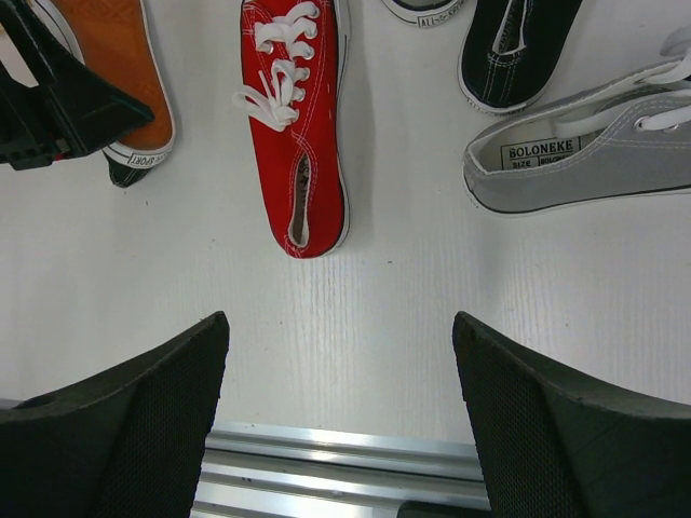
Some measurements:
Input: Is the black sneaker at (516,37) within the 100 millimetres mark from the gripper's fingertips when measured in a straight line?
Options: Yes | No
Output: No
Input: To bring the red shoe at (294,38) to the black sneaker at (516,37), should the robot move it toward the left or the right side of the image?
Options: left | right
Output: right
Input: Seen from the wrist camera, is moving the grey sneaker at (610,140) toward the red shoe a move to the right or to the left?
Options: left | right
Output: left
